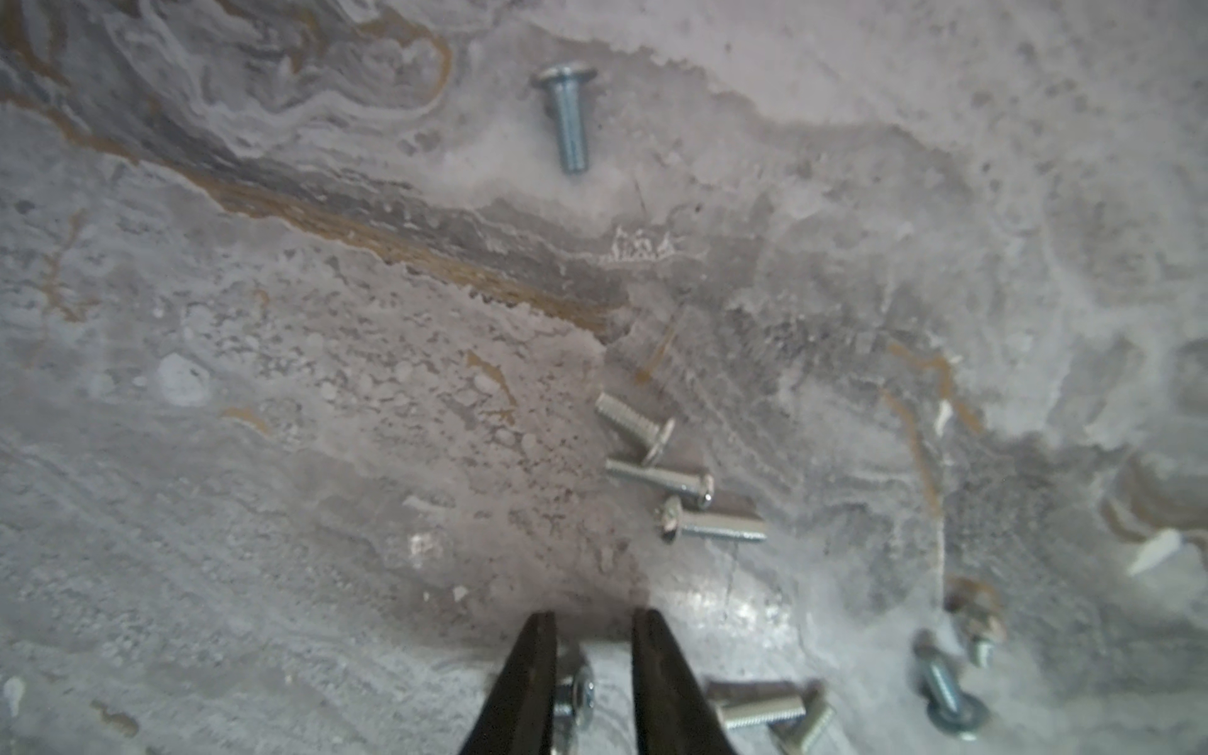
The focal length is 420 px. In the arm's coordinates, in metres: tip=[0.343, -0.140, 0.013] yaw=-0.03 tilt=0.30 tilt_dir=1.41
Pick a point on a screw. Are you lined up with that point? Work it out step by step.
Screw: at (560, 80)
Where the gripper would land: (593, 621)
Offset right in the image ~ -0.005 m
Offset up in the image ~ 0.104 m
Image right, in the arm's axes = (cos(yaw), sin(yaw)) = (cos(-0.03), sin(-0.03)) = (1.000, -0.030)
Image up, in the arm's axes = (-sin(yaw), cos(yaw)) = (0.030, 1.000)
Move = offset right * image right + offset up * image up = -0.005 * (1.000, -0.030) + 0.104 * (0.030, 1.000) = (-0.002, 0.104) m
Goal = tip + move = (0.343, -0.140) + (-0.002, 0.104) = (0.341, -0.036) m
Length of the move = sqrt((-0.002)**2 + 0.104**2) = 0.104 m
Lined up (within 0.02 m)? 0.104 >= 0.02, so no
